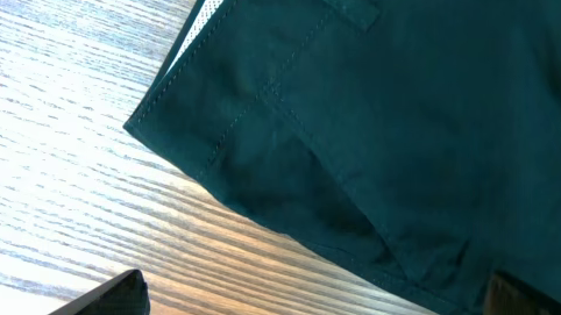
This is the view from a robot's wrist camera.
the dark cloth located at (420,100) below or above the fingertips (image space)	above
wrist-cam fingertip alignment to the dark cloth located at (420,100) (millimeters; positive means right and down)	50, -15
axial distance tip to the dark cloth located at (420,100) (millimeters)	109
